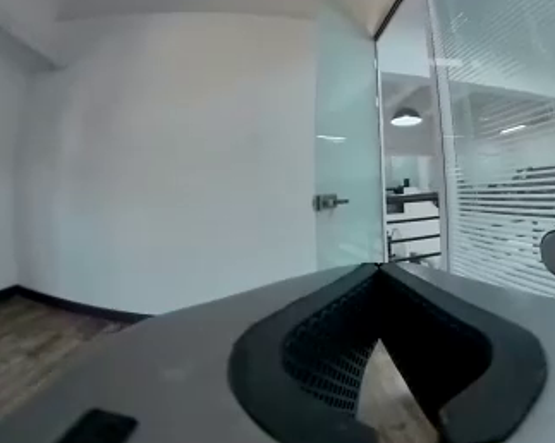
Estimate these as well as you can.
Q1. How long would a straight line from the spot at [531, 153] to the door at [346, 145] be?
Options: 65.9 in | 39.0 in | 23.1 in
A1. 39.0 in

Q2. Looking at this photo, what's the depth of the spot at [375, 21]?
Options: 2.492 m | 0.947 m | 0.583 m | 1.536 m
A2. 1.536 m

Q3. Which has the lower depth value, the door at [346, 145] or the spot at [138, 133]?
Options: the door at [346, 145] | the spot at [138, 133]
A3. the door at [346, 145]

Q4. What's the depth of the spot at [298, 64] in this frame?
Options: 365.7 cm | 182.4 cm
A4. 182.4 cm

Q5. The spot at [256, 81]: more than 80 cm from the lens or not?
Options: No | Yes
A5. Yes

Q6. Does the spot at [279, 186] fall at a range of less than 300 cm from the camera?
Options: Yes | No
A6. Yes

